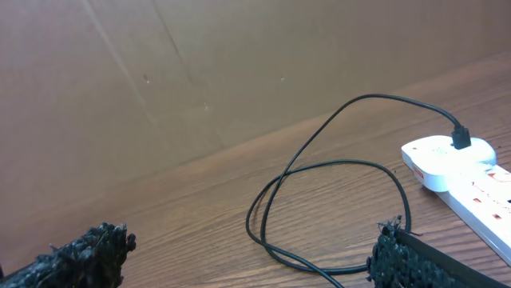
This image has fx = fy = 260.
Input: Looking at this frame, how far are the fingertips from the white adapter at pixel (x=460, y=173) (centimeters)? Answer in a sentence.
Output: Distance is 26.2 cm.
